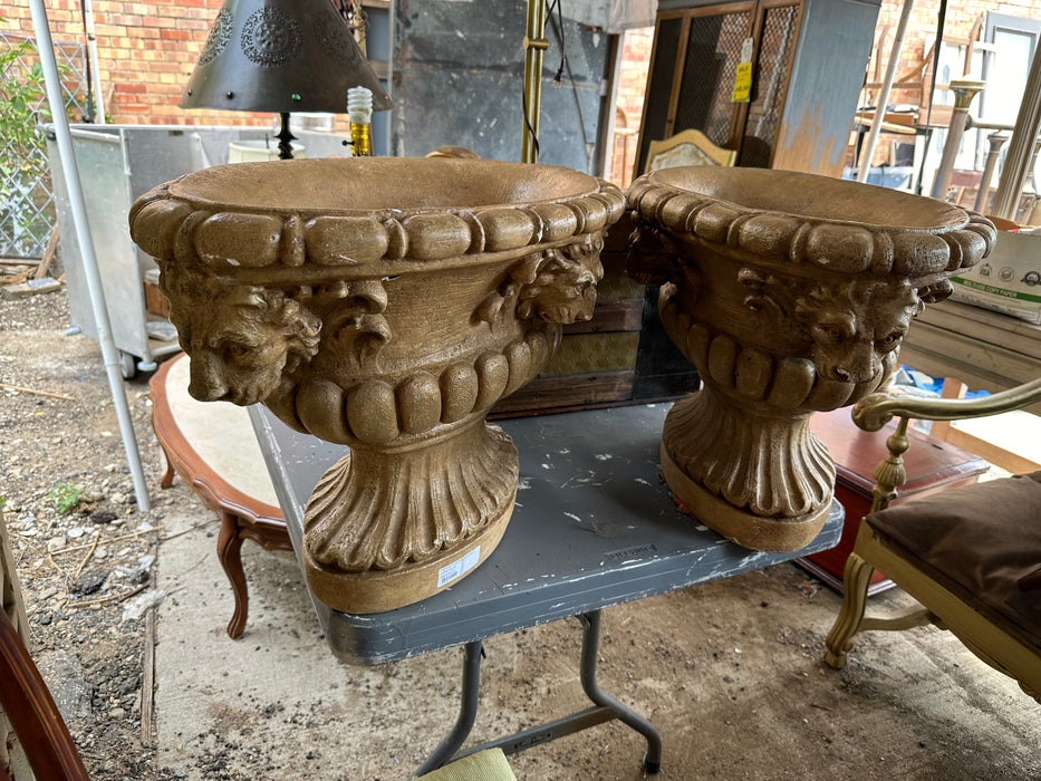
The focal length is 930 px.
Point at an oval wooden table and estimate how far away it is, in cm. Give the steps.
Position in the image: (218, 471)
Endpoints: (171, 359), (244, 627)
Span in pixels = sqrt((244 - 171)^2 + (627 - 359)^2) = 278 px
Real span ≈ 50.7 cm
Depth = focal length * real span / span in pixels = 930 * 50.7 / 278 = 169.6 cm
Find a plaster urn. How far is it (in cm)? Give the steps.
Position in the image: (381, 335)
Endpoints: (320, 161), (464, 572)
Span in pixels = sqrt((464 - 320)^2 + (572 - 161)^2) = 435 px
Real span ≈ 39.2 cm
Depth = focal length * real span / span in pixels = 930 * 39.2 / 435 = 83.8 cm
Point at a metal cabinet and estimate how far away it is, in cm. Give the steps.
Position in the image: (108, 214)
Endpoints: (82, 328), (182, 127)
Span in pixels = sqrt((182 - 82)^2 + (328 - 127)^2) = 225 px
Real span ≈ 63.2 cm
Depth = focal length * real span / span in pixels = 930 * 63.2 / 225 = 261.2 cm
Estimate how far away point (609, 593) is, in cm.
98.8
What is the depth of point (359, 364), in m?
0.821
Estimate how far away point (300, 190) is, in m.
0.937
